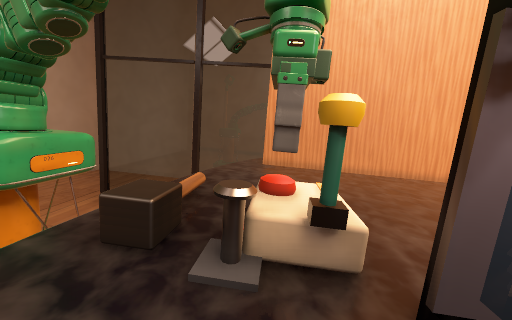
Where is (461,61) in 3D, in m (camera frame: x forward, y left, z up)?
(0.766, -0.736, 0.353)

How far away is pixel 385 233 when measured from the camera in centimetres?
35.4

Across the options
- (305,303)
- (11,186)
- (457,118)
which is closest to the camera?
(305,303)

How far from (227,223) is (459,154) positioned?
206 mm

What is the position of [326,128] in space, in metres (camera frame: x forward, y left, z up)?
(0.853, -0.281, 0.126)

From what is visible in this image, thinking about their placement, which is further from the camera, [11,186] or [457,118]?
[457,118]

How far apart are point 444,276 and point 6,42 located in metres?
0.851

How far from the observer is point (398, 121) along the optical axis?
32.25 inches

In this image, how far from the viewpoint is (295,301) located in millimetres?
199

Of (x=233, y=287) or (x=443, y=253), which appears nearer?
(x=443, y=253)

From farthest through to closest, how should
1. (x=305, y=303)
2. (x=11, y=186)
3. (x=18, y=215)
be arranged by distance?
(x=18, y=215) → (x=11, y=186) → (x=305, y=303)

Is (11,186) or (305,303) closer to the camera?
(305,303)

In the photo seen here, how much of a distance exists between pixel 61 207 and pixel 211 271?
2651 mm

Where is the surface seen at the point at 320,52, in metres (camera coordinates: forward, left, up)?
(0.260, -0.078, 0.131)

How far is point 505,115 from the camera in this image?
0.137m

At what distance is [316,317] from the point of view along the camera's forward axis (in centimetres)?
18.4

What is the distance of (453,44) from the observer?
761mm

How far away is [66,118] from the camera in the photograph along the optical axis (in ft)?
9.744

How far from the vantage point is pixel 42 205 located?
6.868 ft

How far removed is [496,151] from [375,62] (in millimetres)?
803

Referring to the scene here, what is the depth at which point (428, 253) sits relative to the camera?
0.302 meters

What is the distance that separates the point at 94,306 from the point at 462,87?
1.137 meters

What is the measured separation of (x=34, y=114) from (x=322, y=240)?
0.803 m
